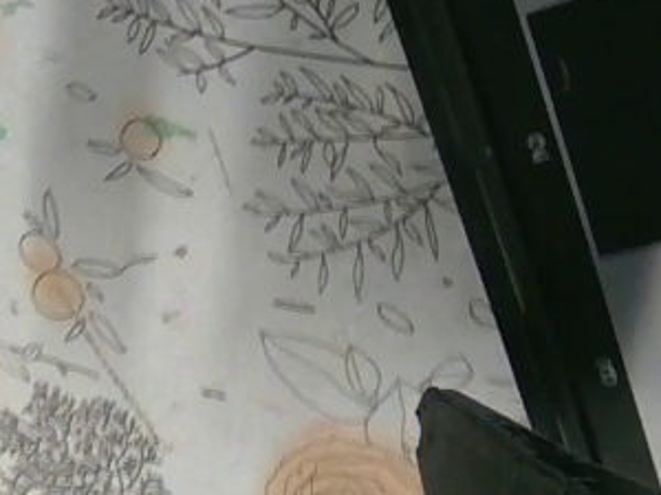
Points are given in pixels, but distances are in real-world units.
> I'm wondering how far the spot at pixel (556, 348) is from the spot at pixel (177, 295). Reply in plain English.
Around 7.5 cm.
> How far into the scene is the spot at pixel (556, 348), counting from the camera? Reply in plain English.
About 14.9 cm.
> Does the spot at pixel (177, 295) lie farther from the camera than the spot at pixel (514, 441)? Write 1 for yes and 0 for no.
1
